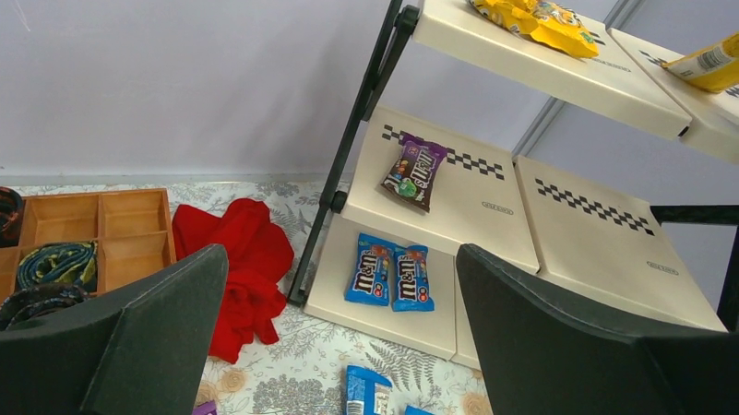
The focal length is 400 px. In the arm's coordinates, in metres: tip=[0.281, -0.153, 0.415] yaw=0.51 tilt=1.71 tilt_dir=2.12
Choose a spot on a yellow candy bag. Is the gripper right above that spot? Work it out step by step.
Yellow candy bag: pixel (708, 68)
Going straight down, the gripper lands at: (272, 409)
Error right in the image: about 0.352 m
Error up in the image: about 0.271 m
Image right, in the arm's axes = (cos(yaw), sin(yaw)) = (cos(0.51), sin(0.51)) = (0.873, 0.488)
Image up, in the arm's axes = (-sin(yaw), cos(yaw)) = (-0.488, 0.873)
Move = error right * image right + error up * image up = 0.352 * (0.873, 0.488) + 0.271 * (-0.488, 0.873) = (0.175, 0.408) m
New position = tip + move = (0.281, -0.153) + (0.175, 0.408) = (0.456, 0.255) m
Length of the move = sqrt(0.175^2 + 0.408^2) = 0.444 m
Lined up (within 0.02 m)? 0.444 >= 0.02, so no
